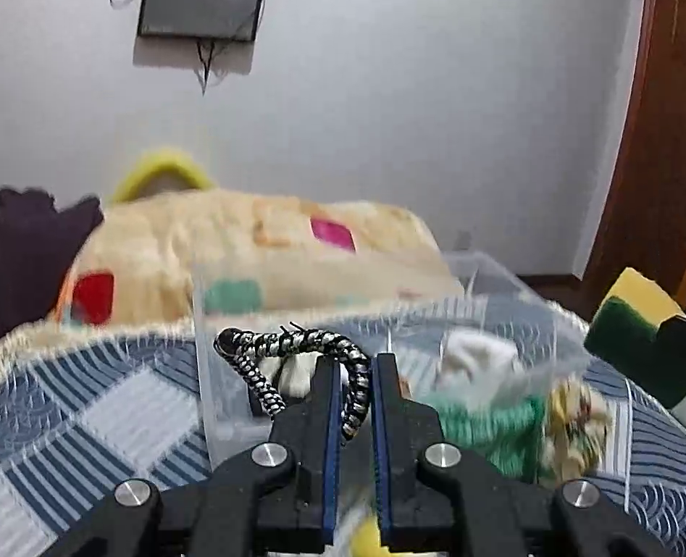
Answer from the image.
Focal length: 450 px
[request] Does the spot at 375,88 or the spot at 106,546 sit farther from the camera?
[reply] spot at 375,88
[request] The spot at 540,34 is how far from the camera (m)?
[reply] 1.63
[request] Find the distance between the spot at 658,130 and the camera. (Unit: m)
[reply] 1.71
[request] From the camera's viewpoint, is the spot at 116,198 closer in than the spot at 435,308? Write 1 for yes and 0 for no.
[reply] 0
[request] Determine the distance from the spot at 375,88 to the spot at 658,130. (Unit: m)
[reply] 1.44
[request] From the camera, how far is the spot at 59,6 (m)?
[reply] 1.05
